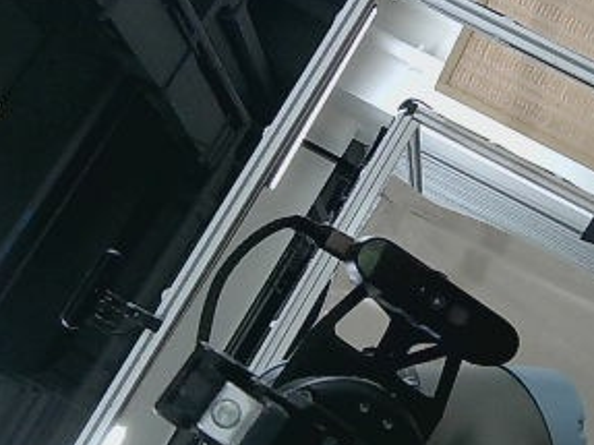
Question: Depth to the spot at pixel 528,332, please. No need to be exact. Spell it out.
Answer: one hundred eighty-two centimetres

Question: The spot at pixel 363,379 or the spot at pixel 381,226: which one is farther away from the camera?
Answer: the spot at pixel 381,226

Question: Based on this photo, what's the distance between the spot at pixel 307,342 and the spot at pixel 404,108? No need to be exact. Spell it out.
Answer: one hundred sixty-one centimetres

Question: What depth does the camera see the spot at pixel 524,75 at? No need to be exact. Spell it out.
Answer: one hundred eighty-two centimetres

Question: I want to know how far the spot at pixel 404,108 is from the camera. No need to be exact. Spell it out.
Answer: two hundred two centimetres

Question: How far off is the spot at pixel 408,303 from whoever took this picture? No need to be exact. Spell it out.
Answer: forty-three centimetres

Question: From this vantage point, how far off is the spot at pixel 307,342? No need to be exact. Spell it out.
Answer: forty-five centimetres

